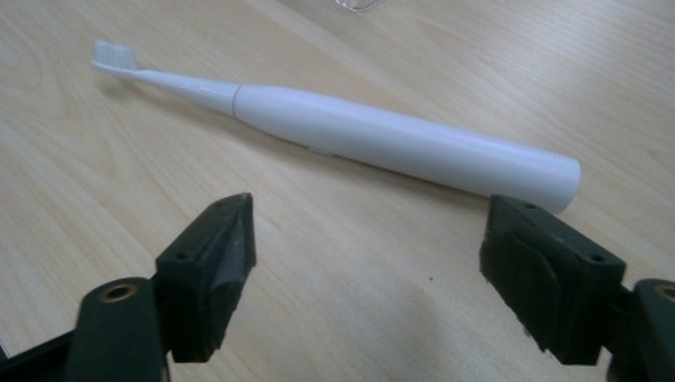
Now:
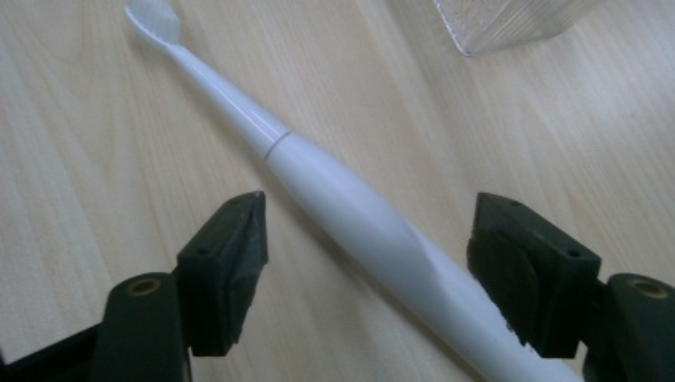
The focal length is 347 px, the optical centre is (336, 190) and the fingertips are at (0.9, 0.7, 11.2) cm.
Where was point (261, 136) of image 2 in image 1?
[220, 96]
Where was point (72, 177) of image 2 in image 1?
[87, 189]
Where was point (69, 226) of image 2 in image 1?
[96, 222]
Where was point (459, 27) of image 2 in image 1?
out of view
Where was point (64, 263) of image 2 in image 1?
[101, 248]
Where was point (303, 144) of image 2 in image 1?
[256, 87]
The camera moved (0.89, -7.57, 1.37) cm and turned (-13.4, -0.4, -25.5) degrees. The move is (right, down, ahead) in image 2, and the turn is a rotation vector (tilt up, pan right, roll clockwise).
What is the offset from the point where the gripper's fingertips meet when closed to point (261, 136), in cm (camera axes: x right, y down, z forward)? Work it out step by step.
In image 1: (220, 96)
Lens distortion: small
With the camera's turn undone = (220, 96) rotated by (13.4, 0.4, 25.5) degrees = (286, -43)
Disparity in y = -43 - 136 = -179 px
Pixels from centre = -43 - 190 = -233 px
Depth = (focal length · move down - pixels from centre · move ahead) / disparity = (347 · (-7.57) - (-233) · 1.37) / (-179) = (-2626.79 - (-319.21)) / (-179) = -2307.58 / (-179) = 12.9 cm
Right of the camera = (x - centre x) · depth / focal length = (261 - 336) · 12.9 / 347 = -2.8 cm
Down from the camera = (y - centre y) · depth / focal length = (136 - 190) · 12.9 / 347 = -2.0 cm
From the fingertips = (right, down, depth) - fingertips = (-2.8, -2.0, 12.9) - (0.9, 0.7, 11.2) = (-3.7, -2.7, 1.7) cm
Would the fingertips close on that exact spot? no
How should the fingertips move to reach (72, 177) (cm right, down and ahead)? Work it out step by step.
In image 1: (87, 189)
Lens distortion: small
With the camera's turn undone = (87, 189) rotated by (13.4, 0.4, 25.5) degrees = (119, -6)
Disparity in y = -6 - 177 = -183 px
Pixels from centre = -6 - 190 = -196 px
Depth = (focal length · move down - pixels from centre · move ahead) / disparity = (347 · (-7.57) - (-196) · 1.37) / (-183) = (-2626.79 - (-268.52)) / (-183) = -2358.27 / (-183) = 12.9 cm
Right of the camera = (x - centre x) · depth / focal length = (72 - 336) · 12.9 / 347 = -9.8 cm
Down from the camera = (y - centre y) · depth / focal length = (177 - 190) · 12.9 / 347 = -0.5 cm
From the fingertips = (right, down, depth) - fingertips = (-9.8, -0.5, 12.9) - (0.9, 0.7, 11.2) = (-10.7, -1.2, 1.7) cm
Would the fingertips close on that exact spot? no
